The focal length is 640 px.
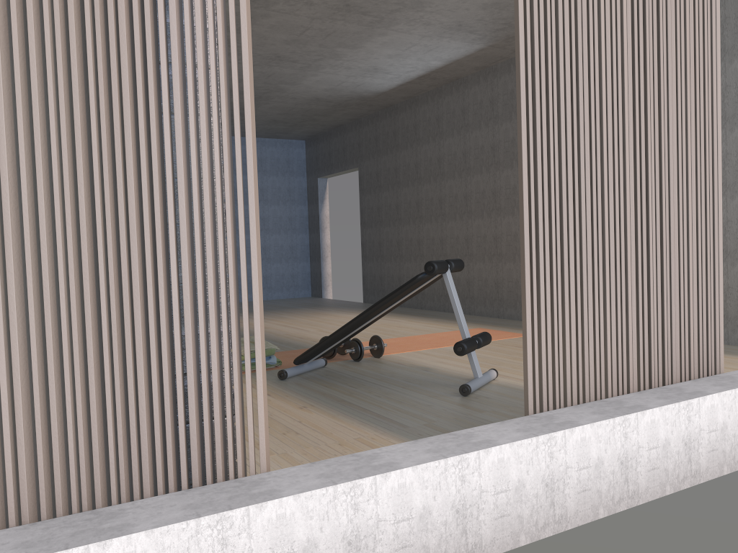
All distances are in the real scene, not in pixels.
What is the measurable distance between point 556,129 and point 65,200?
5.09ft

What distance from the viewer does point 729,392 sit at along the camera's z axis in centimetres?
236

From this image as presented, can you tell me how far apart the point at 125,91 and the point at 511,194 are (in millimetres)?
5727

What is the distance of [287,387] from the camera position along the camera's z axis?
154 inches

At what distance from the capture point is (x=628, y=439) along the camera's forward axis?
6.84 feet

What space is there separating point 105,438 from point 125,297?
0.34m

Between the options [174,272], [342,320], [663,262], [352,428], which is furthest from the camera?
[342,320]

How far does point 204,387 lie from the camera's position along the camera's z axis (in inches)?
62.8

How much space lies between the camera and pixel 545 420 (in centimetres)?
205

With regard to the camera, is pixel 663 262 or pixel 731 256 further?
pixel 731 256

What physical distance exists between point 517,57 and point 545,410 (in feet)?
3.90

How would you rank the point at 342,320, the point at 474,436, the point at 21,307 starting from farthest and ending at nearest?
the point at 342,320, the point at 474,436, the point at 21,307

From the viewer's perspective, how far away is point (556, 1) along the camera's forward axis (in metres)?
2.19

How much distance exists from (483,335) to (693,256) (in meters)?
1.43

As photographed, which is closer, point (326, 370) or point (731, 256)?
point (326, 370)

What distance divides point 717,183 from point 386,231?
6522 millimetres

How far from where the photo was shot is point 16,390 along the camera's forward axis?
1.39m

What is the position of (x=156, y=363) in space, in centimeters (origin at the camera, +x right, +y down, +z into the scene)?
(-51, 21, 154)

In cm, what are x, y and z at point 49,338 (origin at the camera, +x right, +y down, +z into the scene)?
(-71, 14, 142)

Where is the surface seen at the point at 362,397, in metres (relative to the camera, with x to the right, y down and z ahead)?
(-0.04, 0.68, 3.58)

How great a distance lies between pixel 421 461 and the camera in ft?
5.58

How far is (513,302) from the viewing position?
687 centimetres

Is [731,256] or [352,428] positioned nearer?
[352,428]
